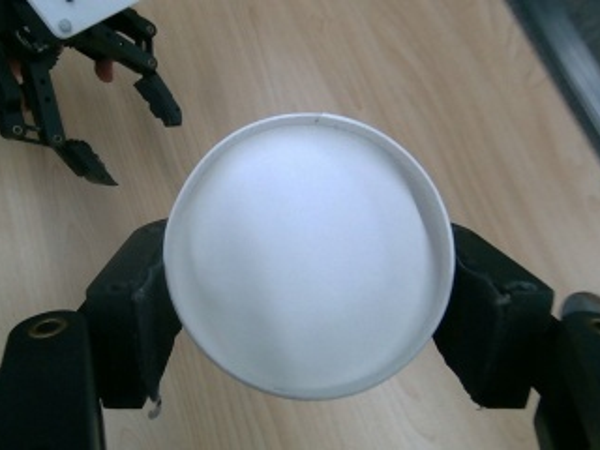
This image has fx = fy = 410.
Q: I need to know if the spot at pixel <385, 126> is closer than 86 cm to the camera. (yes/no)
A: yes
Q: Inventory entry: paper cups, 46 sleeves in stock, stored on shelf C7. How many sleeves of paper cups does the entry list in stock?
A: 46 sleeves
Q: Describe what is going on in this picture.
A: A round white object with a raised rim, like the end of a paper cup, is held between two black gripper jaws. Below it is a surface with a light wood grain. Other black mechanical fingers reach in from the upper left.
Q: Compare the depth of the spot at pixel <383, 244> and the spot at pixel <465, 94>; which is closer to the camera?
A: spot at pixel <383, 244>
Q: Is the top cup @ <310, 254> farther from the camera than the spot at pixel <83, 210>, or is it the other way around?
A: spot at pixel <83, 210>
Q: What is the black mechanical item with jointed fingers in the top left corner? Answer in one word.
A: Gripper
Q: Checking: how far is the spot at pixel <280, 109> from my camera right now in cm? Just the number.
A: 38.5
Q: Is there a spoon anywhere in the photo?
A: No, there is no spoon in view.
